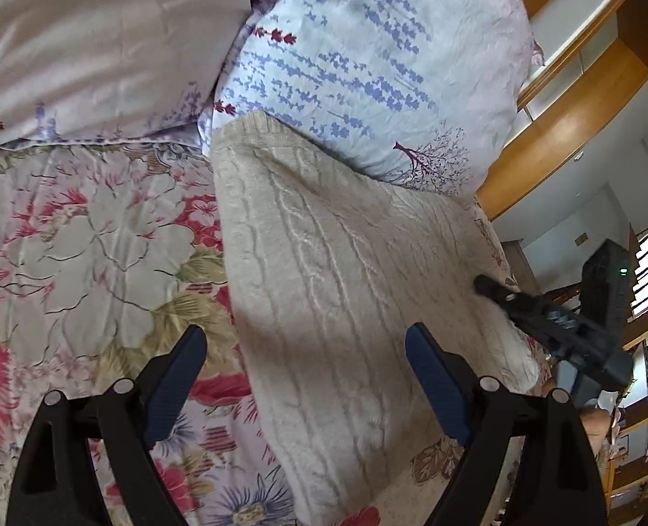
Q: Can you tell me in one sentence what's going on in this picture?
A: Black gripper jaws reach over a bed with a floral cover, where a cream cable-knit item lies in front of two pillows, while another black gripper device is visible at the right.
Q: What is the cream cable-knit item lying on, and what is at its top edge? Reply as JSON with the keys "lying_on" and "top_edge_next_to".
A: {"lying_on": "floral bedspread", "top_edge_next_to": "pillow"}
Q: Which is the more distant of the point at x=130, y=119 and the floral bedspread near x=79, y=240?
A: point at x=130, y=119
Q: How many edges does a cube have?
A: A cube has 12 edges.
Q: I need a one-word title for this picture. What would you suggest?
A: Bedroom
